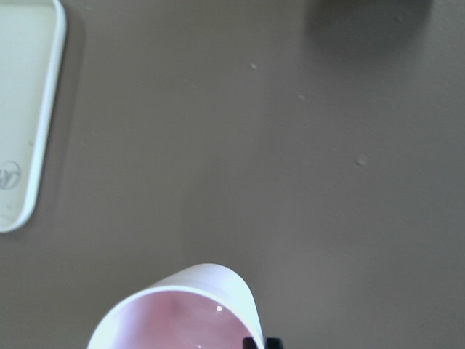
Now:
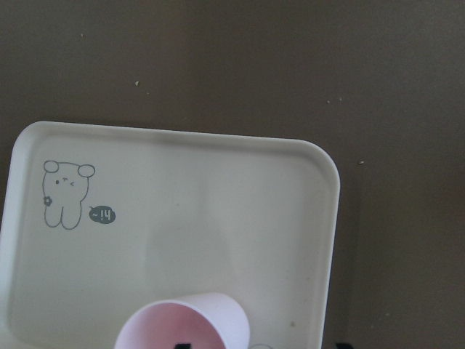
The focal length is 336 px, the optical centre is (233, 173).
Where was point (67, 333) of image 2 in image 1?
out of view
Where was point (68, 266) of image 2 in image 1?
out of view
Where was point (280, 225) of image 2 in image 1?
[30, 67]
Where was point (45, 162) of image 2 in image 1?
out of view
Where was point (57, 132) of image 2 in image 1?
out of view
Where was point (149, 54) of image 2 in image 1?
out of view
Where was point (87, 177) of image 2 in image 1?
out of view
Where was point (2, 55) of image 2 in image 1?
out of view
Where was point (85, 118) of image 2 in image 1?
out of view
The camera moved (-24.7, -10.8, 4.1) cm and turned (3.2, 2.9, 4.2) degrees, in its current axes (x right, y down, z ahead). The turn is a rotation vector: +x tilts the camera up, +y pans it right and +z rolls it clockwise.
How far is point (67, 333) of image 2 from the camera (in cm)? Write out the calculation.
Same point in image 1: out of view, so can't triangulate
Depth ≈ 30.8 cm
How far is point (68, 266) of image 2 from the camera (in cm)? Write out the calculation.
Same point in image 1: out of view, so can't triangulate
Depth ≈ 31.4 cm
